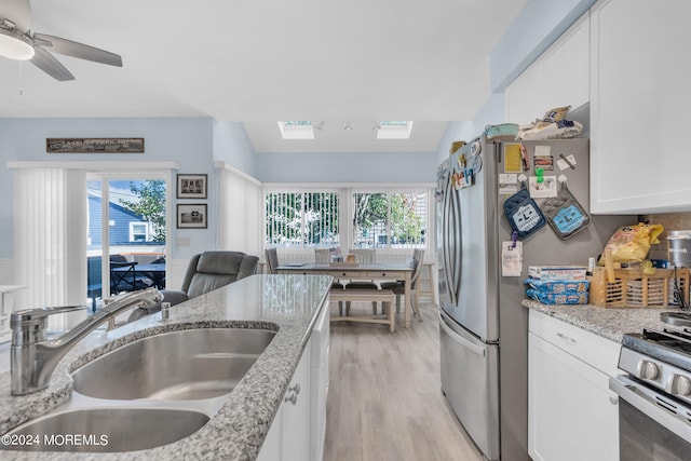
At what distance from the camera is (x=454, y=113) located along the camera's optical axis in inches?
159

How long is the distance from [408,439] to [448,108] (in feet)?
11.2

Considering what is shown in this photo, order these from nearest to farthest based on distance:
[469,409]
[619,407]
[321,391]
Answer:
[619,407]
[321,391]
[469,409]

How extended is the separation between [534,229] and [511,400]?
90cm

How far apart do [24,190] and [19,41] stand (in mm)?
3136

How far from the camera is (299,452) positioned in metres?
1.05

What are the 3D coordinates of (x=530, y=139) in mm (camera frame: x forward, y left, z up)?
(1814, -1014, 497)

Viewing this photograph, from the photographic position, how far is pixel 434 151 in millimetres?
5938

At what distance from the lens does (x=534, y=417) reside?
1.65 meters

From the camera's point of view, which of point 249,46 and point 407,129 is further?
point 407,129

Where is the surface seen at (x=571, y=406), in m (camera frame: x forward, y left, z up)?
(1.39, -0.95, -0.74)

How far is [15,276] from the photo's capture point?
407cm

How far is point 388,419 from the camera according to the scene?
7.17 ft

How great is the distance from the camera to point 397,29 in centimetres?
268

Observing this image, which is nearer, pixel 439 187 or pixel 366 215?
pixel 439 187

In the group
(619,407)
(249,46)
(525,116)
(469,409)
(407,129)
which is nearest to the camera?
(619,407)

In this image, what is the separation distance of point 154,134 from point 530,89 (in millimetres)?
4072

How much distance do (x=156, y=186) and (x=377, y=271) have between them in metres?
3.11

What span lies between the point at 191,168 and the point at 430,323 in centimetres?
368

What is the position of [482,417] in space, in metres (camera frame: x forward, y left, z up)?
(1.79, -0.74, -1.01)

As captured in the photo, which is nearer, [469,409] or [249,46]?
[469,409]

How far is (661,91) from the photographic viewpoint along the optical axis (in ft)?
4.36

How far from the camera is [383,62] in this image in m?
3.07
